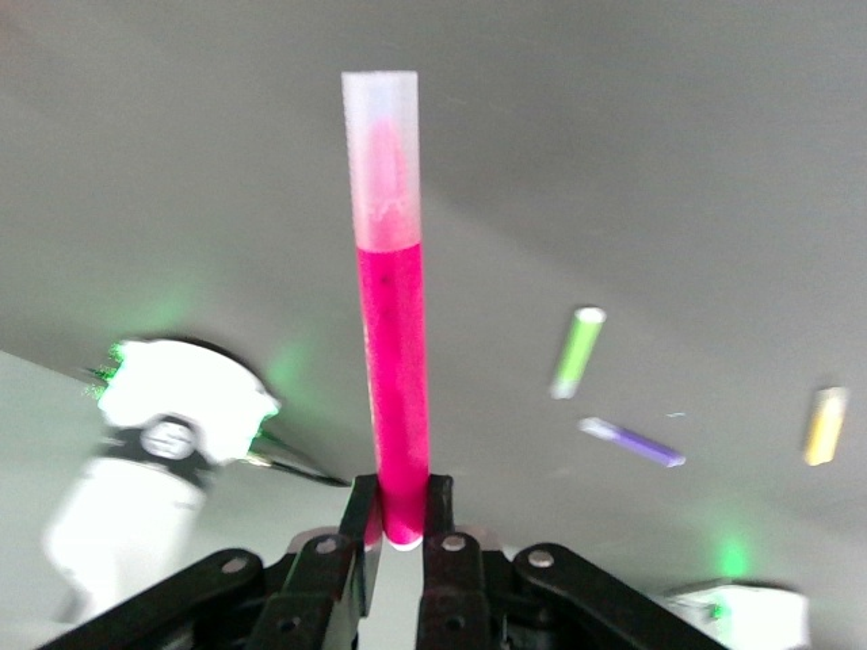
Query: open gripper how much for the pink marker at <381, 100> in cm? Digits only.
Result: 1.5
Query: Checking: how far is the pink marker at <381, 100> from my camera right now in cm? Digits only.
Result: 10.3
